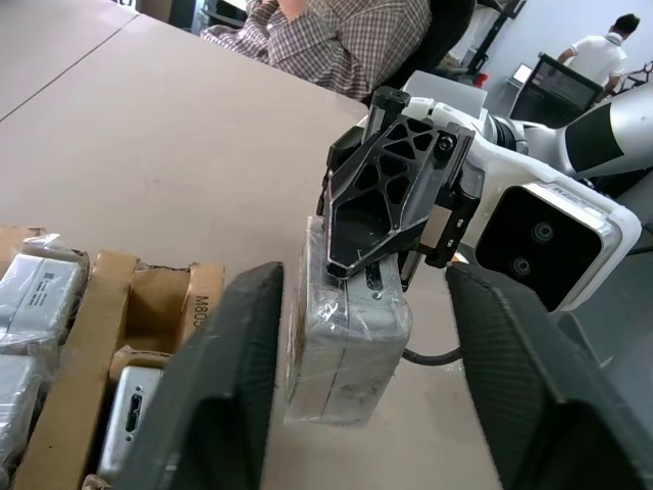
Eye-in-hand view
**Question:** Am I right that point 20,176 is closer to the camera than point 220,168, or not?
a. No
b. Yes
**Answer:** b

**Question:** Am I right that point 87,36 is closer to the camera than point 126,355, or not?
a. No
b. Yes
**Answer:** a

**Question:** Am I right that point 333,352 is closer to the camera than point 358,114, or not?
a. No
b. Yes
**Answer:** b

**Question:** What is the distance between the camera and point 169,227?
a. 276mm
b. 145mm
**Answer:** a

